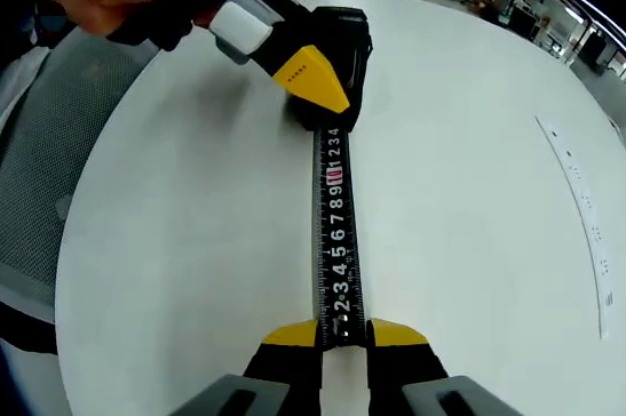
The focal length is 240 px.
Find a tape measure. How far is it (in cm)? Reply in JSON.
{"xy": [341, 321], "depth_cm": 11.0}
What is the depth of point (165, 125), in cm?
17.9
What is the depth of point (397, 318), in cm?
13.3
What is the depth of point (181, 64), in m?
0.227
